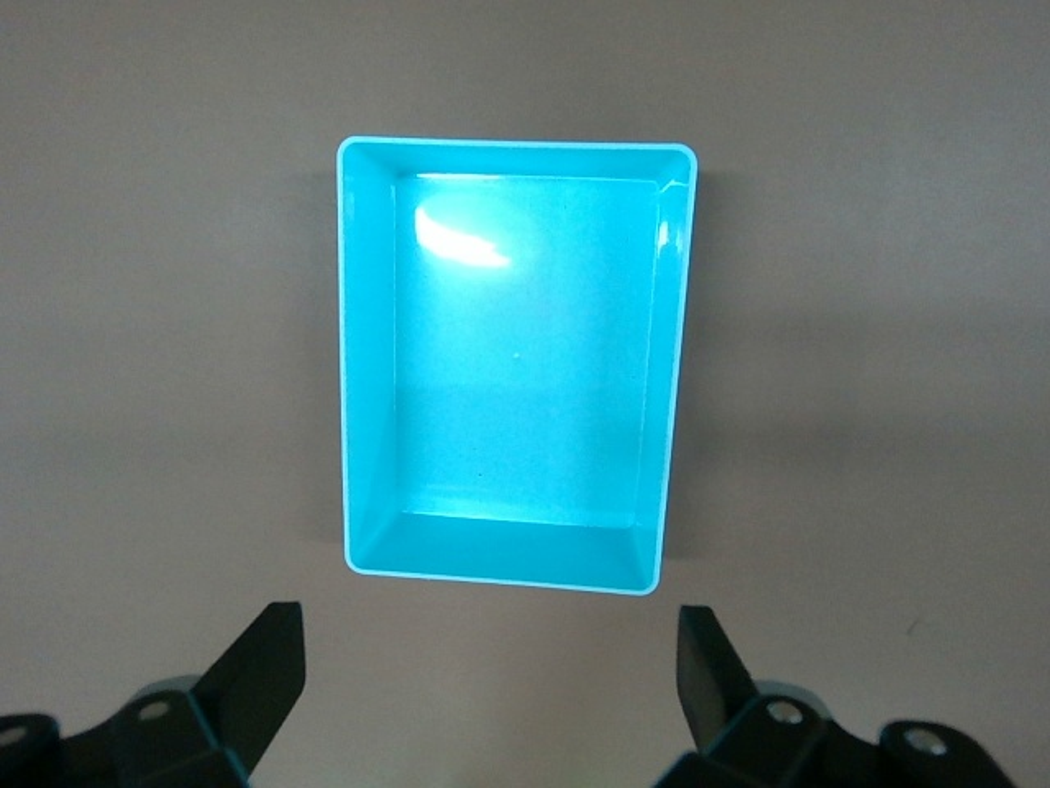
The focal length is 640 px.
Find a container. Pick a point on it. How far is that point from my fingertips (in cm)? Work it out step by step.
Where the fingertips would meet: at (490, 641), depth ≈ 16.4 cm
Container: at (512, 271), depth ≈ 53.4 cm
Forward = object depth - fingertip depth = 53.4 - 16.4 = 37.0 cm
Right of the fingertips ≈ -0.4 cm
Down from the fingertips ≈ -17.1 cm
Distance = √(forward² + right² + down²) = √(37.0² + (-0.4)² + (-17.1)²) = 40.8 cm
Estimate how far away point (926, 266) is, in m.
0.51
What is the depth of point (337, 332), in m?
0.56
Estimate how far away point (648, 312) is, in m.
0.53
